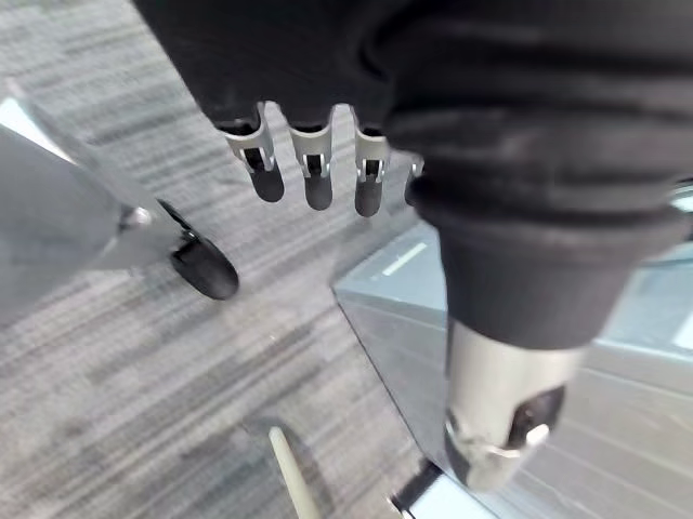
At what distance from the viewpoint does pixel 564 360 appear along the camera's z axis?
6.3 centimetres

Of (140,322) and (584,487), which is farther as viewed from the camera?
(140,322)

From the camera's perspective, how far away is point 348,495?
2.228 ft

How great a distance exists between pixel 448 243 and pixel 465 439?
0.060 m

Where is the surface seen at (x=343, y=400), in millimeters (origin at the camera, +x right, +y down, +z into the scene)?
(-21, 266, 663)

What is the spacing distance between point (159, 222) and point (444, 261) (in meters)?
0.331

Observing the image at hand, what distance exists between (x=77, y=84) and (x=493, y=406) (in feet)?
2.147

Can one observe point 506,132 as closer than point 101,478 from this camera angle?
Yes

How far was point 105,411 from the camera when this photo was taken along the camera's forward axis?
0.493 metres

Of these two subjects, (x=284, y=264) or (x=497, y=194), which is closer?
(x=497, y=194)

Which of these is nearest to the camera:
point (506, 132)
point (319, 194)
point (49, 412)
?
point (506, 132)

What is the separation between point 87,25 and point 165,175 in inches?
9.10

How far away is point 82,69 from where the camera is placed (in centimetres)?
47.1

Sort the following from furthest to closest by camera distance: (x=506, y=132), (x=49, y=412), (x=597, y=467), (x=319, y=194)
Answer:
(x=49, y=412) → (x=597, y=467) → (x=319, y=194) → (x=506, y=132)

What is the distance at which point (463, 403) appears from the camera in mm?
79

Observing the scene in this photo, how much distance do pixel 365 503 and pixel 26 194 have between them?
2.625 feet

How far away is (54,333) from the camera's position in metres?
0.466

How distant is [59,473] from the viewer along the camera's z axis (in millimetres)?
471

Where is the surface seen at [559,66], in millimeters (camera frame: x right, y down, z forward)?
(25, -25, 40)

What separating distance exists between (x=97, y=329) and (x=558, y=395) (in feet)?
1.960

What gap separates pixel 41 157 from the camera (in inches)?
5.13

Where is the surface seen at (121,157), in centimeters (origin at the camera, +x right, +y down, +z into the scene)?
(-34.9, -16.9, 49.3)

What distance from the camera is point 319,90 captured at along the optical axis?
0.070 m
